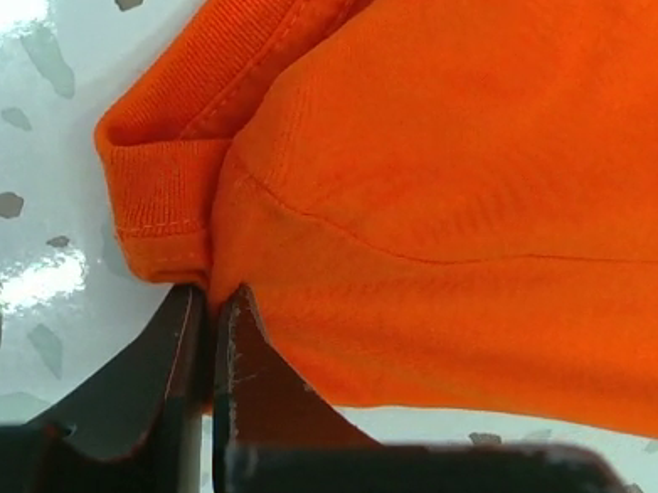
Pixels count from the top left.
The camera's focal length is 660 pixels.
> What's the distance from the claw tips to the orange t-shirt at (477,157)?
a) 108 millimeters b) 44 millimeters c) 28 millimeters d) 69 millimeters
d) 69 millimeters
